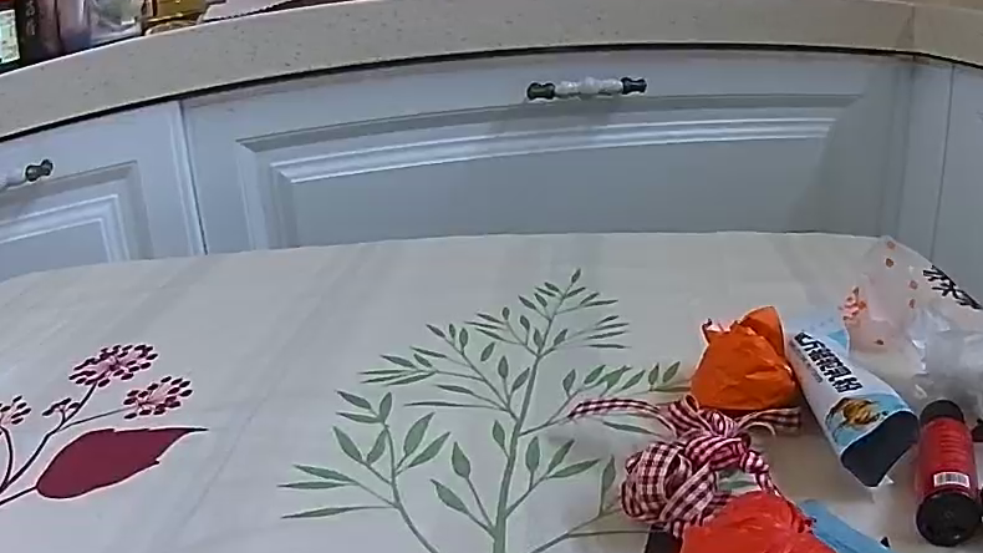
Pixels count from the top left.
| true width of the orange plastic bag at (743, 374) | 3.9 cm |
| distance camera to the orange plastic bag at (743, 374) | 29.5 cm |
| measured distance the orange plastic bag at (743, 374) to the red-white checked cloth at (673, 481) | 7.2 cm |
